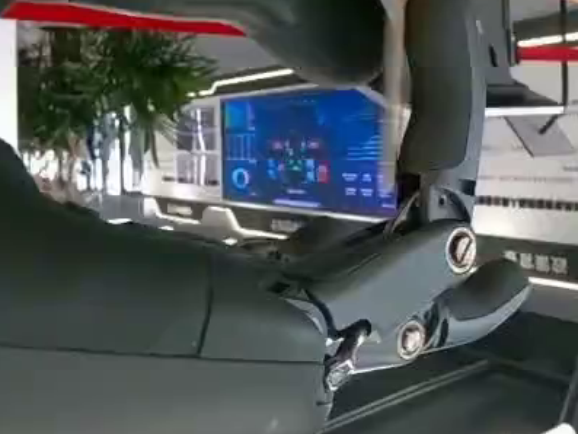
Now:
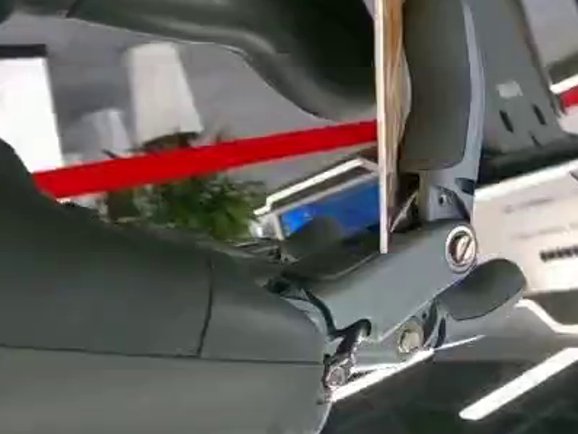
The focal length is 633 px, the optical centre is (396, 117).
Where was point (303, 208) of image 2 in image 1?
[247, 99]
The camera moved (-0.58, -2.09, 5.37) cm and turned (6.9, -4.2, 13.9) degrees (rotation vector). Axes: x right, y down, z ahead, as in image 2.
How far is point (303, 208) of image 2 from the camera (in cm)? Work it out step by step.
Match in image 1: (247, 99)
Lens distortion: small
With the camera's turn undone = (247, 99) rotated by (-6.9, 4.2, -13.9) degrees = (303, 205)
Parallax in y = 205 - 208 = -3 px, too small to triangulate
Depth by eye ≈ 992.4 cm
